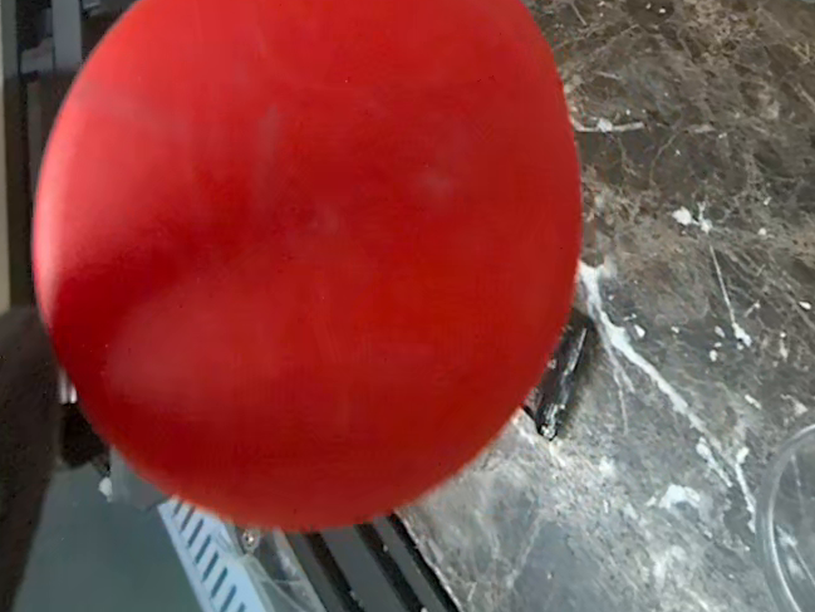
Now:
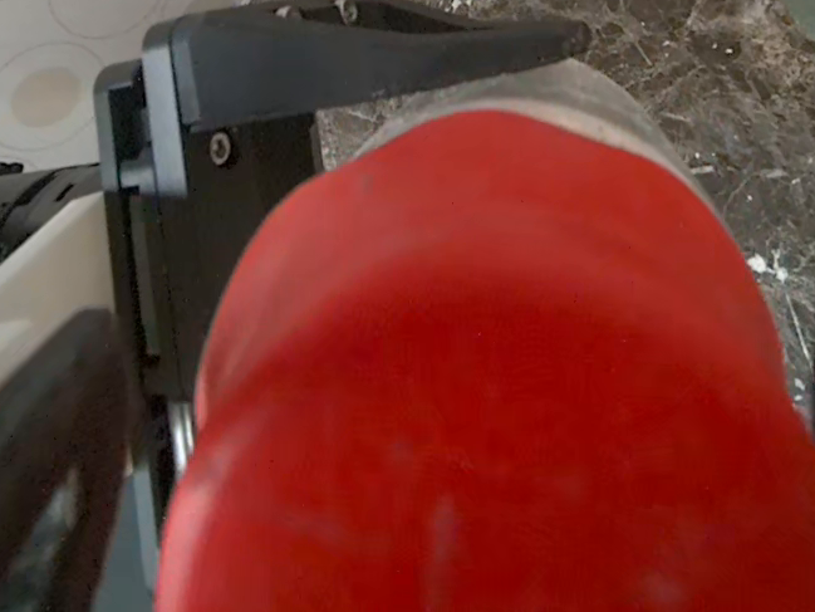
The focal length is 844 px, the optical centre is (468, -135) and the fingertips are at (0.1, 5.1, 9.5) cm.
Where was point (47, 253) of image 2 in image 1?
out of view
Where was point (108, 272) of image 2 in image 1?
[16, 146]
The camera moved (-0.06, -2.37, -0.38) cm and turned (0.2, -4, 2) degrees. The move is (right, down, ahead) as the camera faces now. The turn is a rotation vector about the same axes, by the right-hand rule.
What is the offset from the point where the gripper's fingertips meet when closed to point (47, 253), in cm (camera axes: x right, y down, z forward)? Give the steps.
In image 1: out of view, so can't triangulate
Estimated depth ≈ 15.6 cm
Right of the camera ≈ -7.8 cm
Down from the camera ≈ 6.7 cm
Offset = (right, down, depth) − fingertips = (-7.8, 6.7, 15.6) − (0.1, 5.1, 9.5) = (-7.9, 1.6, 6.1) cm
Between the fingers? no
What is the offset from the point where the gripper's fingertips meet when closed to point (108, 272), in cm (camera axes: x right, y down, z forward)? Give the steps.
In image 1: (16, 146)
Lens distortion: small, but non-square pixels can throw off triangulation
Estimated depth ≈ 17.6 cm
Right of the camera ≈ -7.5 cm
Down from the camera ≈ 7.9 cm
Offset = (right, down, depth) − fingertips = (-7.5, 7.9, 17.6) − (0.1, 5.1, 9.5) = (-7.6, 2.8, 8.1) cm
Between the fingers? no
